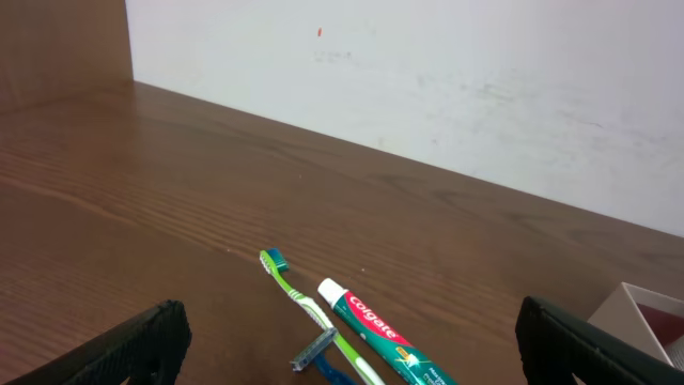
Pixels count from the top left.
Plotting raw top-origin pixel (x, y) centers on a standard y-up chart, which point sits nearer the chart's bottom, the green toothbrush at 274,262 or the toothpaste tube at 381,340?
the green toothbrush
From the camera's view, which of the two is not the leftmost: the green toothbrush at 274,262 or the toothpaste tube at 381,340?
the toothpaste tube
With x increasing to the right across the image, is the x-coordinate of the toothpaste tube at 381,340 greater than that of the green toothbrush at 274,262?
yes
